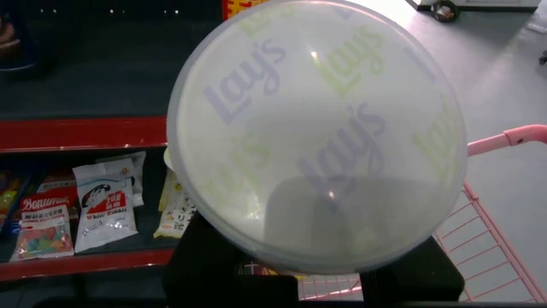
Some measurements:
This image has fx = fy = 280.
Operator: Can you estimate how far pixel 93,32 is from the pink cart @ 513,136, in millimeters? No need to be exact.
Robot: 704 millimeters.
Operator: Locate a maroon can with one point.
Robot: The camera can't see the maroon can from here.
